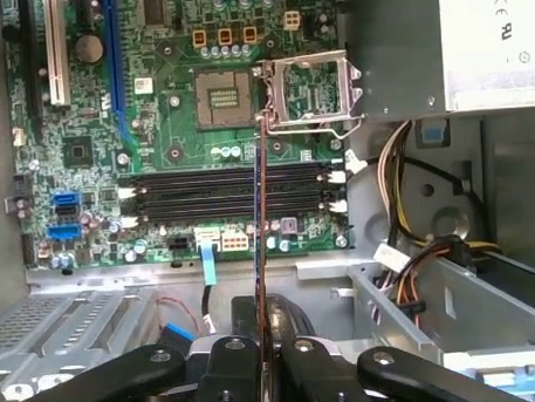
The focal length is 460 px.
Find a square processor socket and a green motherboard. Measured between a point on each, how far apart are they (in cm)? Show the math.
Square processor socket: at (224, 99), depth ≈ 33.9 cm
Green motherboard: at (170, 24), depth ≈ 33.7 cm
Gap across the image ≈ 6.7 cm
Depth gap = 33.9 - 33.7 = 0.2 cm
Distance = sqrt(gap across the image^2 + depth gap^2) = sqrt(6.7^2 + 0.2^2) = 6.7 cm
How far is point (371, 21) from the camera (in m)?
0.288
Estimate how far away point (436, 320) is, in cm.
30.9
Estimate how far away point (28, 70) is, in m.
0.333
